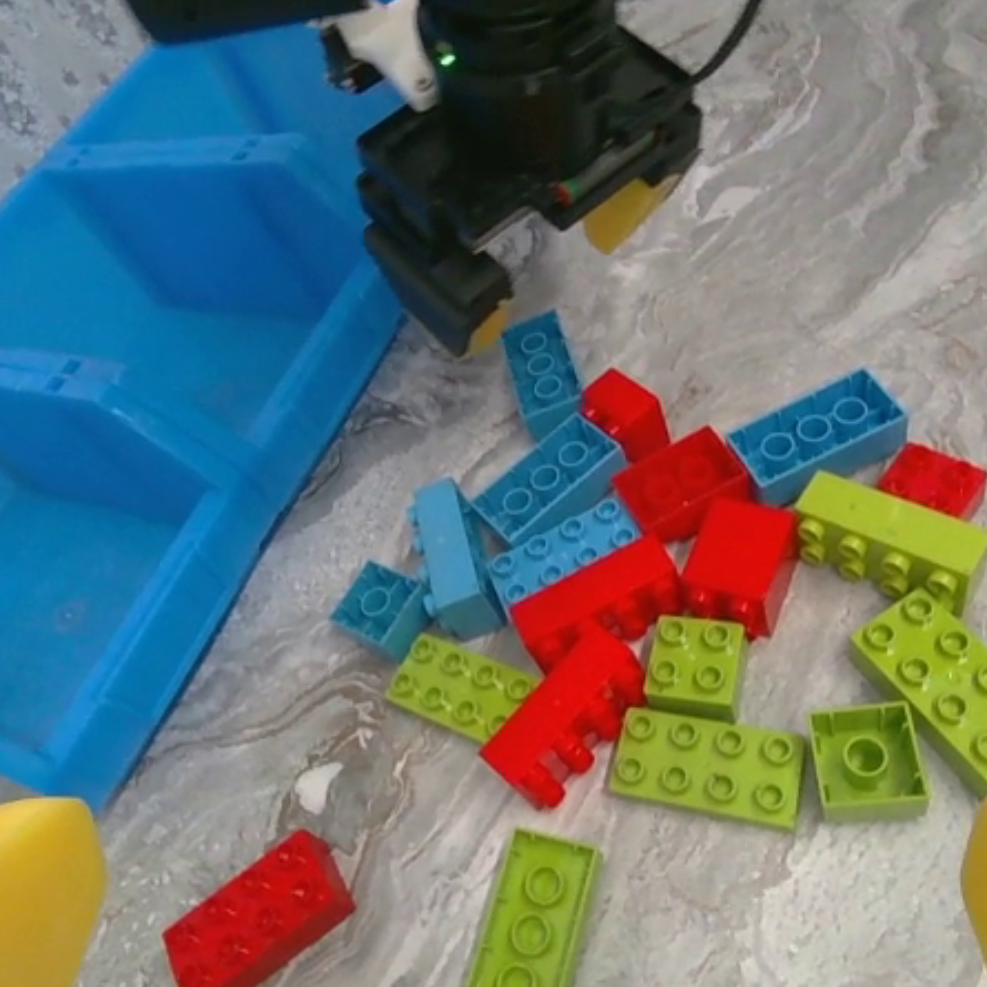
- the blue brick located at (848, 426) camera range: 345 millimetres
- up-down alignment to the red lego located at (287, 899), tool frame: 185 millimetres down
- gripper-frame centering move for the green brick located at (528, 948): 1 millimetre to the right, then 179 millimetres down
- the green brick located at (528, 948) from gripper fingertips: 221 millimetres
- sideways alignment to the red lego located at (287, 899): 86 millimetres to the left
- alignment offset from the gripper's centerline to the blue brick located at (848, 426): 128 millimetres to the right; 43 millimetres down
